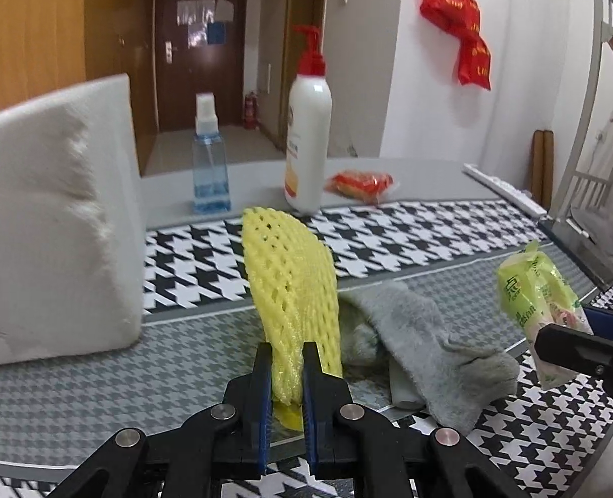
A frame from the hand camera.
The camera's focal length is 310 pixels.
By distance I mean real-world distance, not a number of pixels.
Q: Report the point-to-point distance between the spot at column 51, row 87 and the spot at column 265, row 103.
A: 2.49 m
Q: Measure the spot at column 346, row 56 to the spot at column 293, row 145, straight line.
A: 1.55 m
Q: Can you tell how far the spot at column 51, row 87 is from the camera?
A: 0.79 m
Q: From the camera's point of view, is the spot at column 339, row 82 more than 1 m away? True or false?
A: True
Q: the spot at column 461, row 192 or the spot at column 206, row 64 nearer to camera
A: The spot at column 461, row 192
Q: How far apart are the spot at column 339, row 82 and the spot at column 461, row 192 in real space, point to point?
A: 1.47 m
